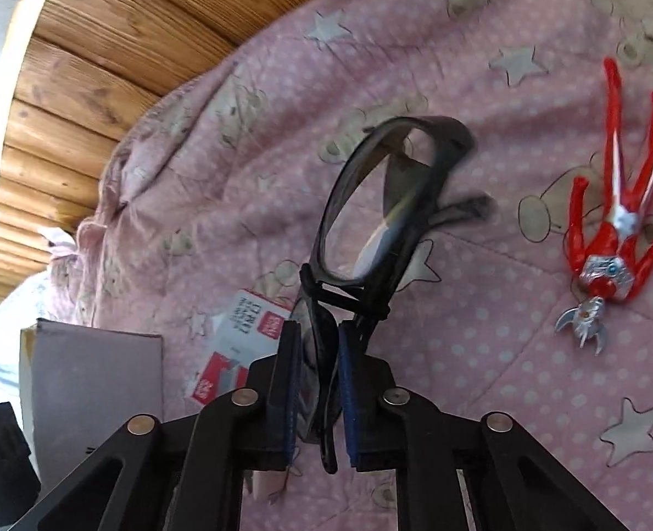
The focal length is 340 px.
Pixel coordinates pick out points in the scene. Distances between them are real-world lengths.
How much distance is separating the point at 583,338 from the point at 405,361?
79mm

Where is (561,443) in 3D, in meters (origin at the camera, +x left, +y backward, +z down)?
(-0.093, -0.096, 0.072)

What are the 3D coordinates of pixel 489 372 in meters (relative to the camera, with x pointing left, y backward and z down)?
(-0.067, -0.123, 0.045)

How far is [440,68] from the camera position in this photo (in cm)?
15.5

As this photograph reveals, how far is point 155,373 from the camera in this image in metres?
0.27

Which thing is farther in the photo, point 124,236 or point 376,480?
point 124,236

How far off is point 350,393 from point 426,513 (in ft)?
0.13

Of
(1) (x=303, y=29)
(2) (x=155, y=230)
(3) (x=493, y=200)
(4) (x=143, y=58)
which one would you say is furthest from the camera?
(2) (x=155, y=230)

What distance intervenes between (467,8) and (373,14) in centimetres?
5.7

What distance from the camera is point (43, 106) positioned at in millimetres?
225

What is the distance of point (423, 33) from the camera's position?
6.17 inches

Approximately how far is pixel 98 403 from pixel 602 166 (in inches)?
14.11

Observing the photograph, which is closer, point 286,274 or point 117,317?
point 286,274

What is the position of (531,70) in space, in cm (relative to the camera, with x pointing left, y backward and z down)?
(-10.3, -12.4, -9.4)

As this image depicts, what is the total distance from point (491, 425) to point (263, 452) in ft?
0.17

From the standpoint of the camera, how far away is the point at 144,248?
0.30m

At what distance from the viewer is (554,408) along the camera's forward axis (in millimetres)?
103

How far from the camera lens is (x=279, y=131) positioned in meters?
0.22

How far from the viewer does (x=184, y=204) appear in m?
0.28

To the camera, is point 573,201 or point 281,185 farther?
point 281,185

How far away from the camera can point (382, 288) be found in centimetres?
12.5

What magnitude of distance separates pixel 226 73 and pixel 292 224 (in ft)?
0.45

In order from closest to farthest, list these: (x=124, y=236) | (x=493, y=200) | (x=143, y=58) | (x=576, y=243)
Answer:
1. (x=576, y=243)
2. (x=493, y=200)
3. (x=143, y=58)
4. (x=124, y=236)
